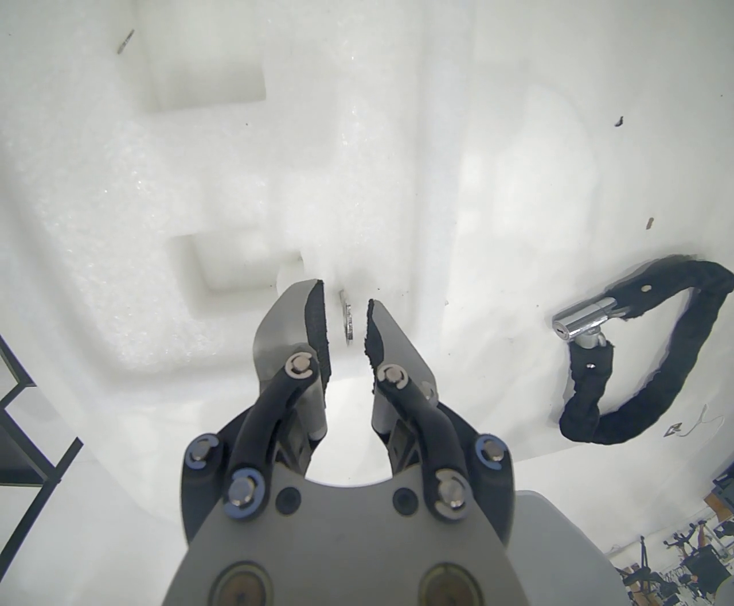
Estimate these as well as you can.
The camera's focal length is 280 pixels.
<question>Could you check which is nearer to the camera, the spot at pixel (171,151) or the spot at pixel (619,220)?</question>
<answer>The spot at pixel (171,151).</answer>
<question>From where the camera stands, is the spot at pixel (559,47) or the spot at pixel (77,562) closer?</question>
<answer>The spot at pixel (559,47).</answer>
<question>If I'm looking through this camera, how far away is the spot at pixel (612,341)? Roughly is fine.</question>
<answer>248mm.</answer>
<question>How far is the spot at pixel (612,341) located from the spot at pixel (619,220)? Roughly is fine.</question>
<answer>125mm.</answer>
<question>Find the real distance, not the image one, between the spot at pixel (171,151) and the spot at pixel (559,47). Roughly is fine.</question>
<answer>199mm.</answer>
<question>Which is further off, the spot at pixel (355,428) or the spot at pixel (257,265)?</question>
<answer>The spot at pixel (355,428).</answer>
